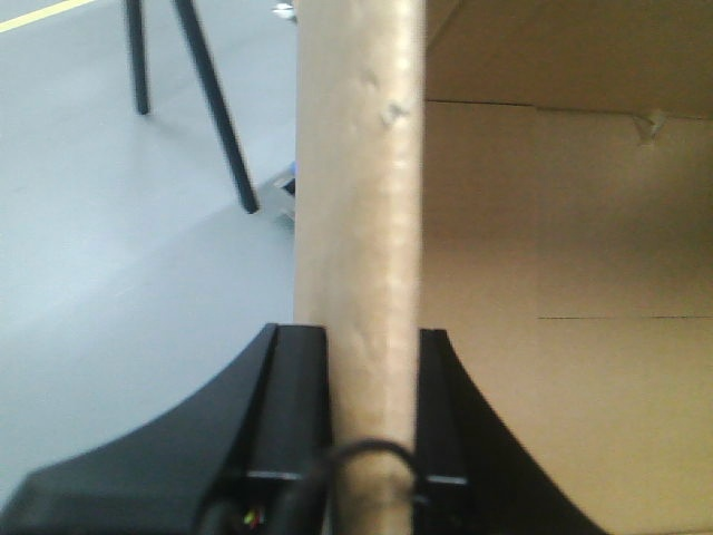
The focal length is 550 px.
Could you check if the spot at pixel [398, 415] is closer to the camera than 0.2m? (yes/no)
Yes.
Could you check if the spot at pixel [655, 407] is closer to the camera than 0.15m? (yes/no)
No.
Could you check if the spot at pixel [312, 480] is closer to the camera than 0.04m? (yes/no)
No.
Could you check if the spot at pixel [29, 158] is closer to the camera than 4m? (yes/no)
Yes.
